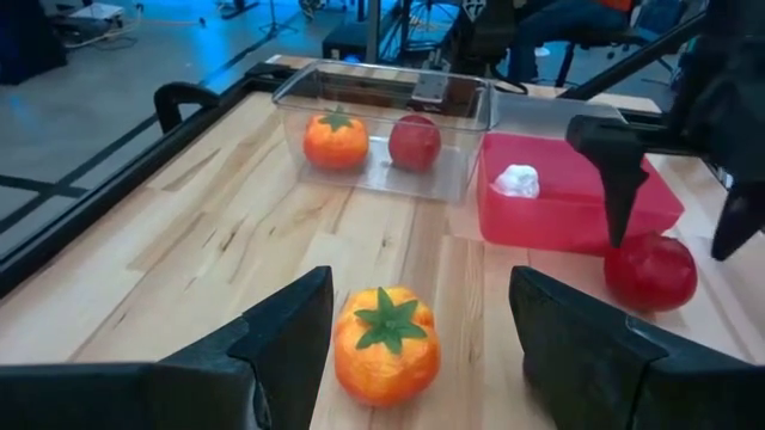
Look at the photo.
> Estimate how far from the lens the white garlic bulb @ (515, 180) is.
Its depth is about 41 cm.
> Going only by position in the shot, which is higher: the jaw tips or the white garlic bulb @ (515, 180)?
The white garlic bulb @ (515, 180) is higher in the shot.
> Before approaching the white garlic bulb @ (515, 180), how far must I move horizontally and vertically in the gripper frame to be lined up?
The gripper should go 13 cm to the right and 5 cm down.
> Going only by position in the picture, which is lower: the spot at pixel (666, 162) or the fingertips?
In the picture, the fingertips appear lower than the spot at pixel (666, 162).
